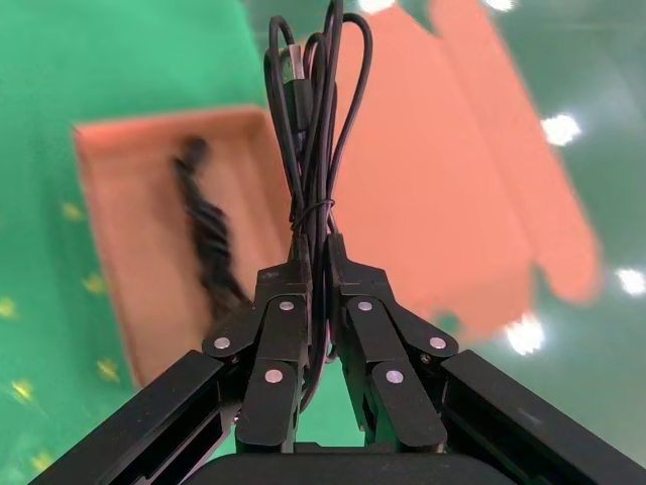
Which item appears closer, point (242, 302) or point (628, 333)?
point (242, 302)

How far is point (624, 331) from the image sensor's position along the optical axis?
0.731 meters

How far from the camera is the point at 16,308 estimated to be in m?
0.334

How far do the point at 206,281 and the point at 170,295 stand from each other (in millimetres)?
36

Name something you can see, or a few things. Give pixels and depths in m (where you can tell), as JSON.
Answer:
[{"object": "data cable", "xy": [209, 237]}, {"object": "box", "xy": [114, 293], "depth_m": 0.370}]

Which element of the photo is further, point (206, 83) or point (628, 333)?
point (628, 333)

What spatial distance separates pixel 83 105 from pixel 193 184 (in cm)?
12.7

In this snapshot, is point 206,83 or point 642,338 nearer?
point 206,83

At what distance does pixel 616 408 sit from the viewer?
66.6 cm

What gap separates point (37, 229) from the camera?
357mm

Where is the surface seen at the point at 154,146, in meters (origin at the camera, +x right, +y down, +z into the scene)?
(-0.156, -0.089, 0.397)

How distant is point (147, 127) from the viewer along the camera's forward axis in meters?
0.372

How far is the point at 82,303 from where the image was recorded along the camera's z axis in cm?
35.8

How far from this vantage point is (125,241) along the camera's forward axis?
15.07 inches

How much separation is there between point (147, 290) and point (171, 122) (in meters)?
0.150

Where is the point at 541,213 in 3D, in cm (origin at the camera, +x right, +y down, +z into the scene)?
(31.4, -4.2, 65.8)

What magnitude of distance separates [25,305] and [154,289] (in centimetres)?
10.1

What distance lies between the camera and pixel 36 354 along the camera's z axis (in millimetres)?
331
